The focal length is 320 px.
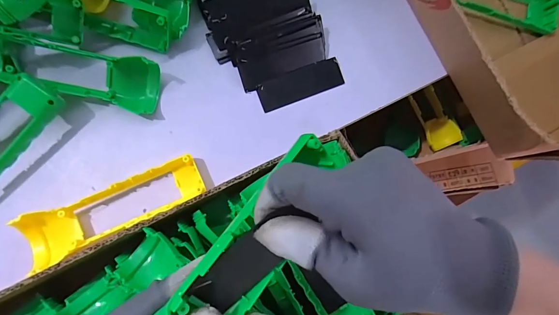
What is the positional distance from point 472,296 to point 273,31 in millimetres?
274

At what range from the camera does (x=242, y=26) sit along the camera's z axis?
0.319m

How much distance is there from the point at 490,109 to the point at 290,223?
0.258 metres

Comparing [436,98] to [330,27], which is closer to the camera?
[330,27]

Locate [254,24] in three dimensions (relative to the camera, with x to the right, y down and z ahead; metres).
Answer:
(-0.025, -0.131, 0.321)

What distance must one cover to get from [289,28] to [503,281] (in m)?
0.274

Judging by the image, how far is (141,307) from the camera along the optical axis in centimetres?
17.2

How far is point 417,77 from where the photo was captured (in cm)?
36.1

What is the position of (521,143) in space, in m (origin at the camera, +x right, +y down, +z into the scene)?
(0.223, -0.013, 0.299)

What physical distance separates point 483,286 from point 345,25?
0.964ft

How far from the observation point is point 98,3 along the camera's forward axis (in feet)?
1.040

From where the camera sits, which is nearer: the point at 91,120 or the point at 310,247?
the point at 310,247

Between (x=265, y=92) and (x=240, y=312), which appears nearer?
(x=240, y=312)

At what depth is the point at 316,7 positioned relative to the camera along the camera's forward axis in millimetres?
352

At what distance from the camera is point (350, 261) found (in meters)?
0.158

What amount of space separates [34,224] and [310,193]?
0.907ft

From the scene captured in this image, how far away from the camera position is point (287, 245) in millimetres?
169

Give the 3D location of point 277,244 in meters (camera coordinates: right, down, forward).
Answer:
(-0.001, 0.046, 0.171)

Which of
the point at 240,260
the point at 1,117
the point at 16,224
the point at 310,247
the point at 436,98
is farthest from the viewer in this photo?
the point at 436,98

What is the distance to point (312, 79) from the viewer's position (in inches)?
13.59

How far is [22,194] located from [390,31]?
0.413 meters

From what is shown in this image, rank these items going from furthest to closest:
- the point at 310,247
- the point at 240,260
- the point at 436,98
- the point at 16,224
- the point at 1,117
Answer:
the point at 436,98
the point at 1,117
the point at 16,224
the point at 240,260
the point at 310,247

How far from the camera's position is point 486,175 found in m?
0.583
